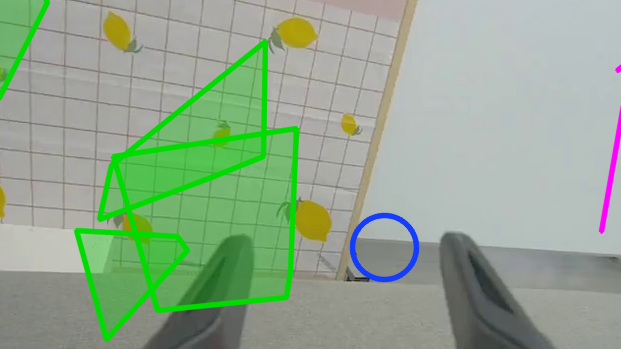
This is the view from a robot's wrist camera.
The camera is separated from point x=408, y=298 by 0.472 m.
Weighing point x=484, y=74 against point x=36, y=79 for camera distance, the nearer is point x=36, y=79.
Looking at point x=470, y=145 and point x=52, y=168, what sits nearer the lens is point x=52, y=168.
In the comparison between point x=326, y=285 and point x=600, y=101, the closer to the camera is point x=326, y=285.
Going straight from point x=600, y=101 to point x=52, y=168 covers 1.255 m.
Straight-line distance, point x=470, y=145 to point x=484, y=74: 0.169 m.
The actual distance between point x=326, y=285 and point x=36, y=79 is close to 0.603 m.
